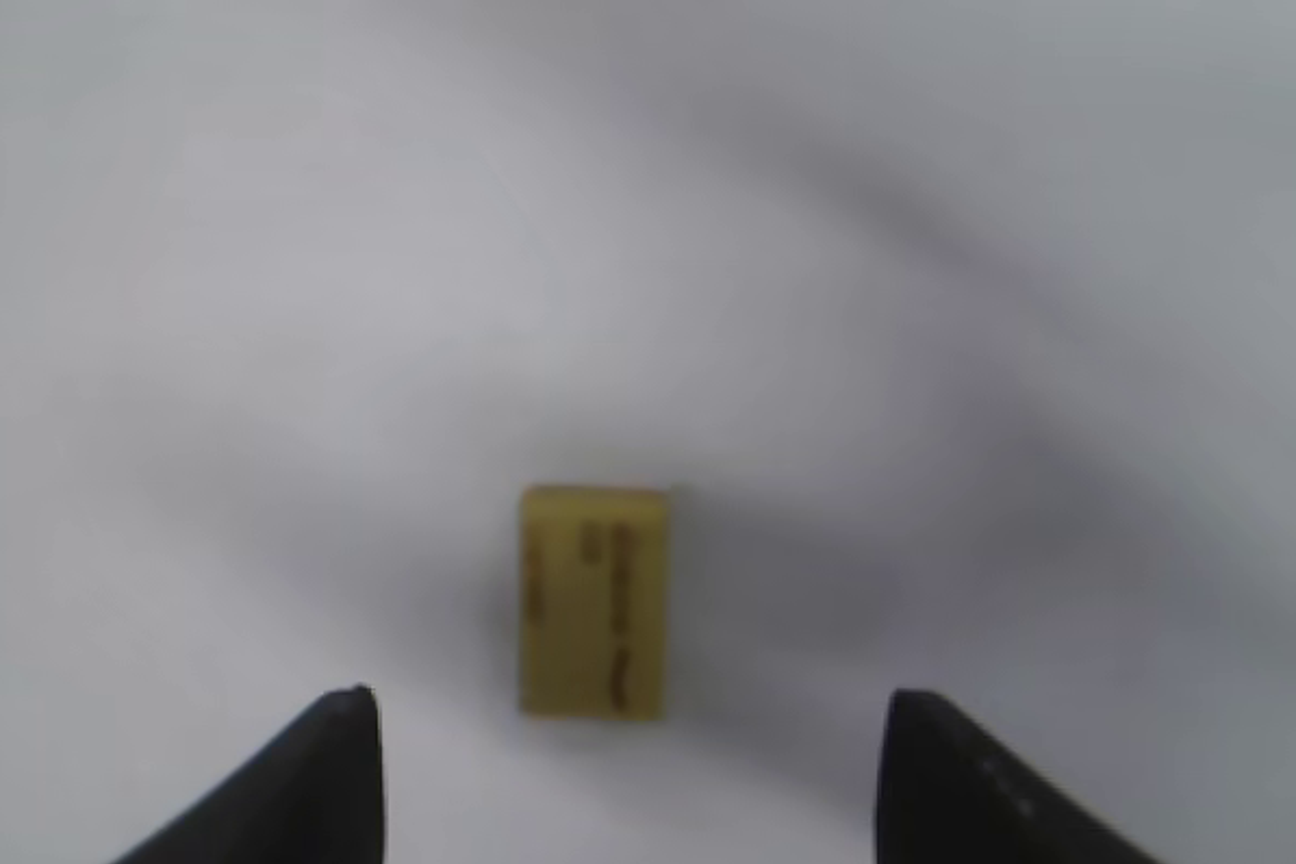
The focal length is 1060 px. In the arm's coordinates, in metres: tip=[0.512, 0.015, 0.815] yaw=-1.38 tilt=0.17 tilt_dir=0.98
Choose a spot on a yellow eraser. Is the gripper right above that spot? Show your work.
Yellow eraser: at (595, 598)
Spot straight below the gripper: (647, 656)
Error right in the image ≈ -0.008 m
Error up in the image ≈ 0.009 m
Image right, in the arm's axes = (cos(yaw), sin(yaw)) = (cos(-1.38), sin(-1.38)) = (0.190, -0.982)
Image up, in the arm's axes = (-sin(yaw), cos(yaw)) = (0.982, 0.190)
Move = error right · image right + error up · image up = -0.008 · (0.190, -0.982) + 0.009 · (0.982, 0.190) = (0.007, 0.010) m
Target = tip + move = (0.512, 0.015) + (0.007, 0.010) = (0.519, 0.025) m
Length of the move = √(0.007² + 0.010²) = 0.012 m
Lined up (within 0.02 m)? 0.012 < 0.02, so yes
